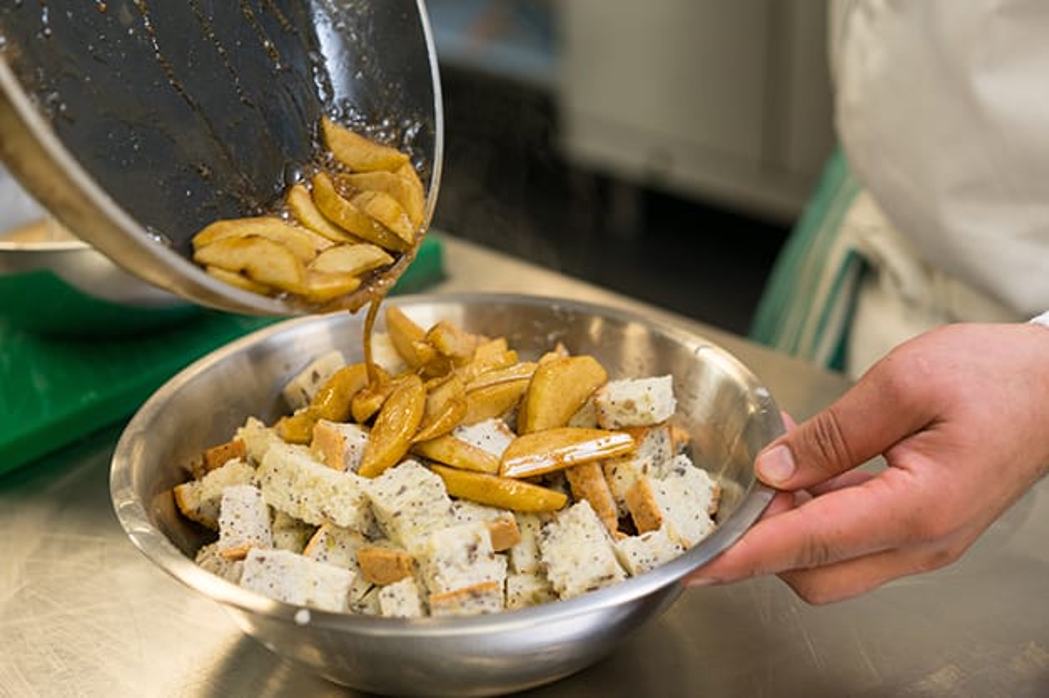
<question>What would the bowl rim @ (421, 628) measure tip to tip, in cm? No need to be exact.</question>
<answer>around 26 centimeters</answer>
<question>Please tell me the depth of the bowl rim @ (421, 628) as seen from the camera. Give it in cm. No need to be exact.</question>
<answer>around 70 centimeters</answer>
